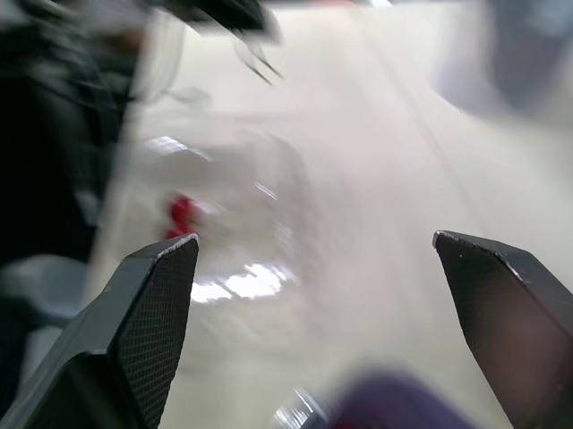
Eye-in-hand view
- Between point (330,313) and point (473,128), which is at greater depth?
= point (473,128)
- Between point (363,247) and point (539,312), which is at greater depth?
= point (363,247)
- Between point (333,182) and point (459,286), which is at greater depth?
= point (333,182)
- How far into the scene is point (141,321), counting from the camera? I need it in centimetres. Leave out the unit.
= 6.3
- For the log: distance between point (459,286) and point (539,312)? I need it in centimetres. Leave out the unit.
= 2.6
- Please estimate how far point (141,321) lies from point (333,182). I need it in centimetres. Leave out the unit.
= 35.3
- If I drew a straight line from point (363,247) to point (330,313), how long would it be? I need it in centimetres. Leave out the unit.
= 7.7
